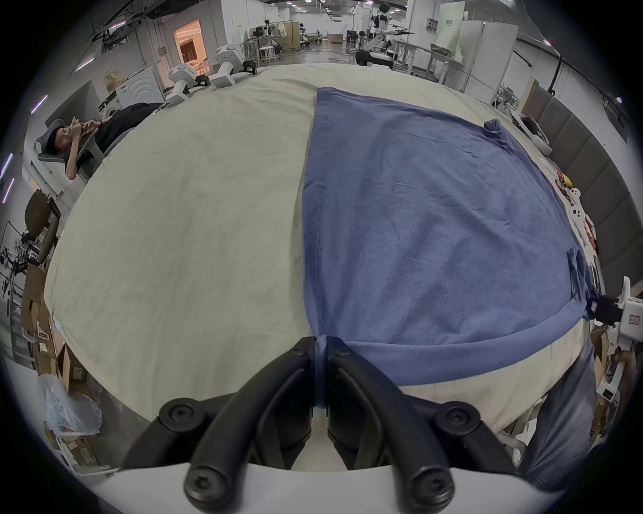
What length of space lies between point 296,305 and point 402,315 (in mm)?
75

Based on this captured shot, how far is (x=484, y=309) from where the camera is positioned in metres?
0.122

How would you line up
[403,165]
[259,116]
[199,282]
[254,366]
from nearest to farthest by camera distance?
1. [254,366]
2. [199,282]
3. [403,165]
4. [259,116]

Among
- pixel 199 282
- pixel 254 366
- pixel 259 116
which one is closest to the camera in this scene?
pixel 254 366

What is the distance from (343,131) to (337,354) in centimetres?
26.2

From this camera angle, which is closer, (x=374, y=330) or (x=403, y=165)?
(x=374, y=330)

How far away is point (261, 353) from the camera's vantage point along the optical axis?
115 mm

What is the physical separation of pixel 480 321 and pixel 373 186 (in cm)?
15.8

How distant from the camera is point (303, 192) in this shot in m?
0.171

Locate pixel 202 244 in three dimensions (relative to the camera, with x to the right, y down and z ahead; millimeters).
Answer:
(-108, -12, 150)

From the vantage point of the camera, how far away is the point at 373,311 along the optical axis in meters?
0.125

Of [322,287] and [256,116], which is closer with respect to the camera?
[322,287]

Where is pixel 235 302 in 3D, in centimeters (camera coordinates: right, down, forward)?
(-6.4, 3.3, 12.9)

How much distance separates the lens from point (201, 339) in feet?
0.382

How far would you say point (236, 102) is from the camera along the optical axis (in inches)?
12.01

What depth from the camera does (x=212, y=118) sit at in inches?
10.75

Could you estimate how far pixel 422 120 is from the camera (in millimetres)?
267

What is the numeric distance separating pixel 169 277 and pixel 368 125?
1.051 feet

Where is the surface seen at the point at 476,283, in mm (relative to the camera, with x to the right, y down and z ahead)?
(138, 23, 132)

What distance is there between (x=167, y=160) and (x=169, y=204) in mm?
131

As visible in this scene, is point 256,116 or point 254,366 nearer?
point 254,366

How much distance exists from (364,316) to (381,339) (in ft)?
0.066

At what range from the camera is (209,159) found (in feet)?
0.673
